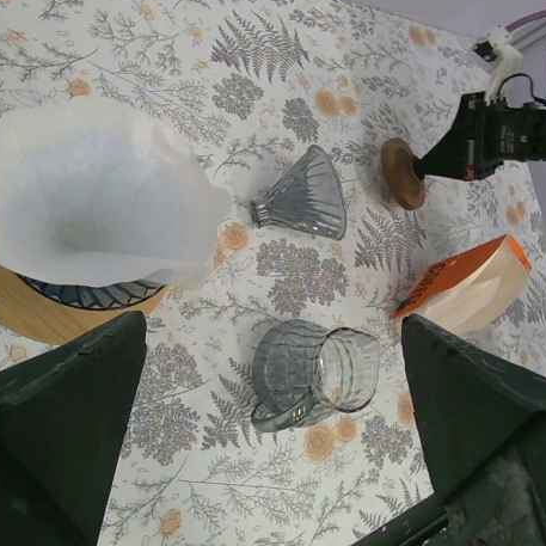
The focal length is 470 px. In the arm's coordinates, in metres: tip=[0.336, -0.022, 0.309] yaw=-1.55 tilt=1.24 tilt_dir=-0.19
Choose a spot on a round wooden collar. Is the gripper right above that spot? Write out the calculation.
Round wooden collar: at (37, 318)
Where the gripper would land: (82, 377)
Gap right in the picture ≈ -0.054 m
Gap up in the picture ≈ 0.020 m
Picture right, in the arm's axes = (cos(yaw), sin(yaw)) = (cos(-1.55), sin(-1.55)) = (0.021, -1.000)
Picture up, in the arm's axes = (-sin(yaw), cos(yaw)) = (1.000, 0.021)
Move = gap right · picture right + gap up · picture up = -0.054 · (0.021, -1.000) + 0.020 · (1.000, 0.021) = (0.019, 0.054) m
Target = tip + move = (0.336, -0.022) + (0.019, 0.054) = (0.355, 0.032) m
Distance to move = √(0.019² + 0.054²) = 0.057 m
Lined up (within 0.02 m)? 0.057 ≥ 0.02, so no
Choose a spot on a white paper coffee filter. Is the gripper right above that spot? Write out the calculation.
White paper coffee filter: at (96, 196)
Where the gripper would land: (82, 377)
Gap right in the picture ≈ -0.038 m (measured parallel to the ground, though from here the point appears right of the landing spot)
Gap up in the picture ≈ 0.083 m
Picture right, in the arm's axes = (cos(yaw), sin(yaw)) = (cos(-1.55), sin(-1.55)) = (0.021, -1.000)
Picture up, in the arm's axes = (-sin(yaw), cos(yaw)) = (1.000, 0.021)
Move = gap right · picture right + gap up · picture up = -0.038 · (0.021, -1.000) + 0.083 · (1.000, 0.021) = (0.082, 0.040) m
Target = tip + move = (0.336, -0.022) + (0.082, 0.040) = (0.418, 0.018) m
Distance to move = √(0.082² + 0.040²) = 0.091 m
Lined up (within 0.02 m)? 0.091 ≥ 0.02, so no
